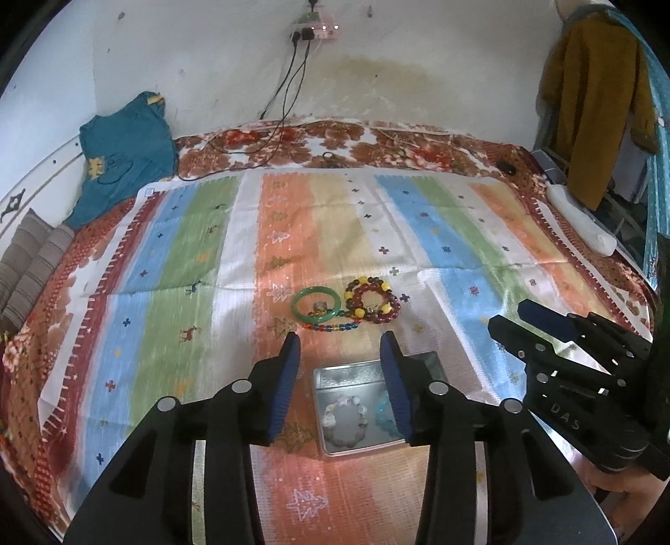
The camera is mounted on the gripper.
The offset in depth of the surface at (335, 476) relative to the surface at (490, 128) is -68.6 cm.
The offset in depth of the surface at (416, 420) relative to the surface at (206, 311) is -27.6 cm.
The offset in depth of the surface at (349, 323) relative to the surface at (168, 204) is -17.7 cm.
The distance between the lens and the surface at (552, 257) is 52.3 cm.
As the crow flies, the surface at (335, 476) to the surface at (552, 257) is 71.1 cm.
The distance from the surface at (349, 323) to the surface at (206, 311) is 21.1 cm.
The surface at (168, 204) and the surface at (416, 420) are 69.7 cm apart.
